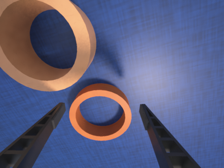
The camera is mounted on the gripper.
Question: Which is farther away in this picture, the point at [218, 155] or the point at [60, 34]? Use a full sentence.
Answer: Of the point at [218, 155] and the point at [60, 34], the more remote from the camera is the point at [218, 155].

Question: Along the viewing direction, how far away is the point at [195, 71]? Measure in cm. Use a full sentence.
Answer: The point at [195, 71] appears at a camera distance of 17.8cm.

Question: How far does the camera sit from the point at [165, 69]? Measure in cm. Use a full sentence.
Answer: The estimated depth of the point at [165, 69] from the camera is 17.7cm.

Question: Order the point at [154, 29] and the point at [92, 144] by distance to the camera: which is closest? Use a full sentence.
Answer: Of the point at [154, 29] and the point at [92, 144], nearest the camera position is the point at [154, 29].

